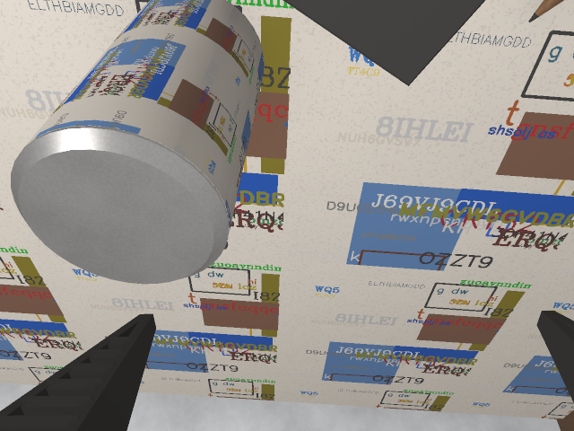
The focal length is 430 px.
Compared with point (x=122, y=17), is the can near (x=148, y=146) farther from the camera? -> no
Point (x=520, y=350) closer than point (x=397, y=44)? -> no
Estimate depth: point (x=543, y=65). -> Somewhere near 21.4 cm.
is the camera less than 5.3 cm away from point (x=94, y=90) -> no
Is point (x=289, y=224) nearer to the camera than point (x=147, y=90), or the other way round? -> Point (x=147, y=90) is closer.
